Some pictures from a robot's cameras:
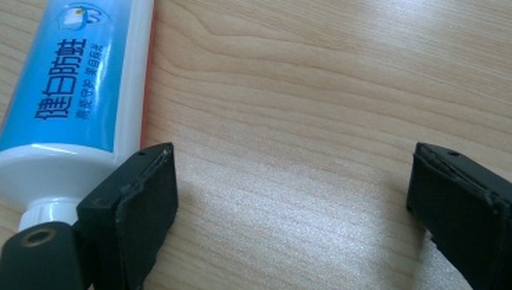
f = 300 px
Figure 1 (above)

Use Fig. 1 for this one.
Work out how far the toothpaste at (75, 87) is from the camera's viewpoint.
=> roughly 3.4 inches
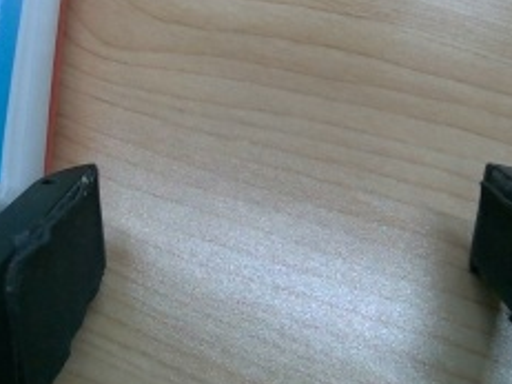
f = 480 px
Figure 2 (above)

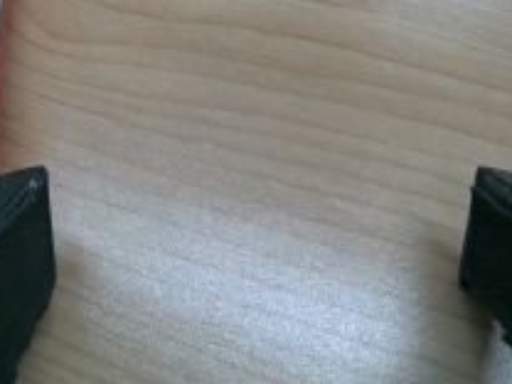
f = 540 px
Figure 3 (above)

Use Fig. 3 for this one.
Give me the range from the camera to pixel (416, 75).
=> roughly 5.2 inches
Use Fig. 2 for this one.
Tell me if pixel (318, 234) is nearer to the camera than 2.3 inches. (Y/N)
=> N
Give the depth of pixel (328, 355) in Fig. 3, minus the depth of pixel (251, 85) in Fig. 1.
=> -1.1 inches
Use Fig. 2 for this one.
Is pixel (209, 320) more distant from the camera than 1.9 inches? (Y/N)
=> Y
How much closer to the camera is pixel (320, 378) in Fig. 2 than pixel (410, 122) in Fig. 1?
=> 0.8 inches
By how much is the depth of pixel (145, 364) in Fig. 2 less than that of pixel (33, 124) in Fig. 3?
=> 0.8 inches
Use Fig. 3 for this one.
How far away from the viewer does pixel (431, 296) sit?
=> roughly 4.2 inches
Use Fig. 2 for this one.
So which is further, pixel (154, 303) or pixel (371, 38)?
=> pixel (371, 38)
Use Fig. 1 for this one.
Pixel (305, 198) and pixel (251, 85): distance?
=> roughly 2.1 inches
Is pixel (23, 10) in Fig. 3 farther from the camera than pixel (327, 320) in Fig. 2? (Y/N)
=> Y
